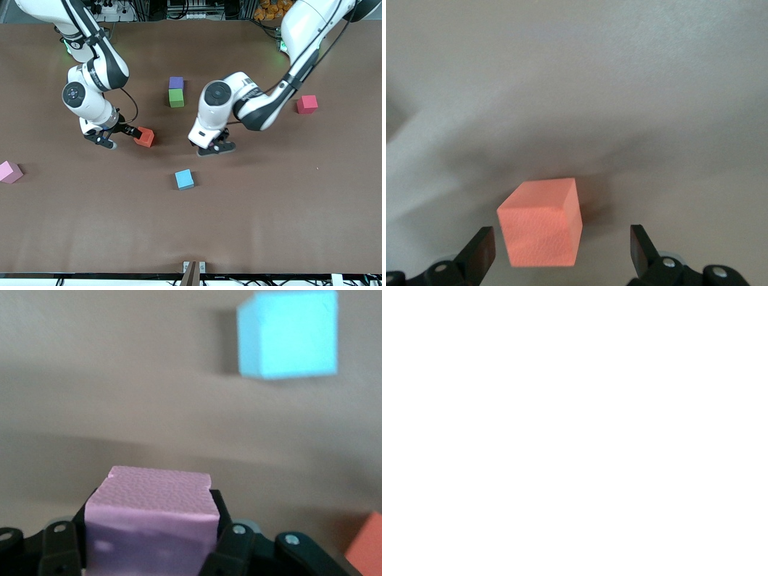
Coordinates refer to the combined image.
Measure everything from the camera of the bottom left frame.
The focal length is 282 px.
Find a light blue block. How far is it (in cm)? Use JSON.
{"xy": [288, 332], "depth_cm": 20.9}
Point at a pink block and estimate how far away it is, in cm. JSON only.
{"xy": [150, 518], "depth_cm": 11.6}
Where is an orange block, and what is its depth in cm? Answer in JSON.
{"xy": [379, 547], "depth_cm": 26.4}
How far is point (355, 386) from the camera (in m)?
0.273
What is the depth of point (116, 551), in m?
0.118
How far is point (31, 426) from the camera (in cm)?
26.5
